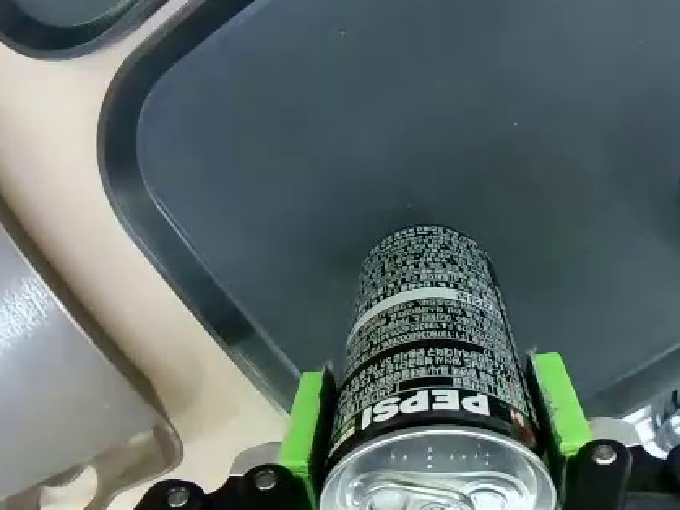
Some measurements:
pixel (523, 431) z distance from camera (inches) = 4.5
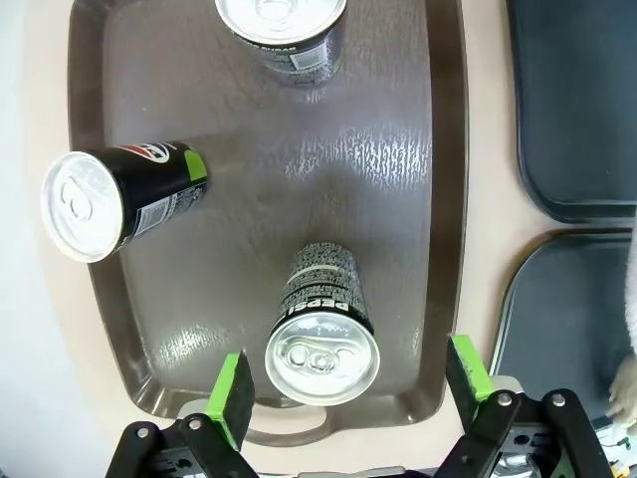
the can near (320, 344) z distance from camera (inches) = 6.0
